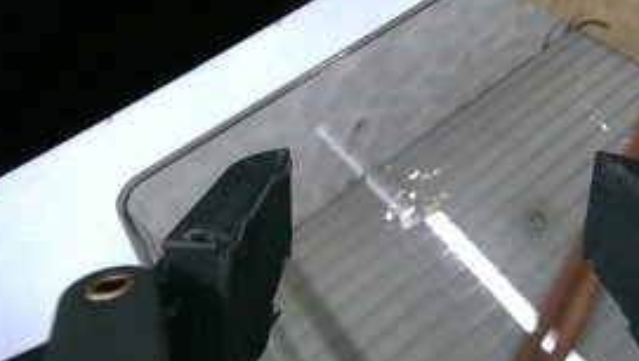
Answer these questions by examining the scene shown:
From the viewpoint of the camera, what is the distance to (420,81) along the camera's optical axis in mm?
237

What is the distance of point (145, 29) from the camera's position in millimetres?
718

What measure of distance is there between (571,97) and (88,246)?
261mm

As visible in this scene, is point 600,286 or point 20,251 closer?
point 600,286

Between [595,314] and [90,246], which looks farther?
[90,246]

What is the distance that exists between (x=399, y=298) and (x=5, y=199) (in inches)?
9.33

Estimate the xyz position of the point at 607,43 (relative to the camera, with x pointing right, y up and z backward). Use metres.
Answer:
(0.162, 0.077, -0.265)

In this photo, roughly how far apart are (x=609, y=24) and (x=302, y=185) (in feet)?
0.647

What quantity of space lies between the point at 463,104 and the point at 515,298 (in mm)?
109

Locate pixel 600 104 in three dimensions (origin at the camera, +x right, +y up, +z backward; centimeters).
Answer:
(14.3, 3.8, -24.3)

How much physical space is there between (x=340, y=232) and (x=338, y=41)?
5.58 inches

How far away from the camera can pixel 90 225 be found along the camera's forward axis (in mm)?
289

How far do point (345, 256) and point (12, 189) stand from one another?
0.208 meters

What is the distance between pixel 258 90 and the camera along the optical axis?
0.318m

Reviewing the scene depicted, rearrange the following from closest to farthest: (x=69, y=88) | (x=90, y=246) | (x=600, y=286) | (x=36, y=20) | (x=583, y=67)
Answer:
(x=600, y=286) < (x=583, y=67) < (x=90, y=246) < (x=36, y=20) < (x=69, y=88)

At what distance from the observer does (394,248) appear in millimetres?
229

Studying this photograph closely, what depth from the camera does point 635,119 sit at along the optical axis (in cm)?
23.2

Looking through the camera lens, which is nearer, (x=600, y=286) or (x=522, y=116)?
(x=600, y=286)

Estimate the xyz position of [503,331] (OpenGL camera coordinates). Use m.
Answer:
(0.071, -0.059, -0.194)

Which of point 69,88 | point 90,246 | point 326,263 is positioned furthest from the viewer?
point 69,88

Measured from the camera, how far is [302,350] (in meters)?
0.215

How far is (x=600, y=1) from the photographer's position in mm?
265

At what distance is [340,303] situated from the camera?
22.2cm
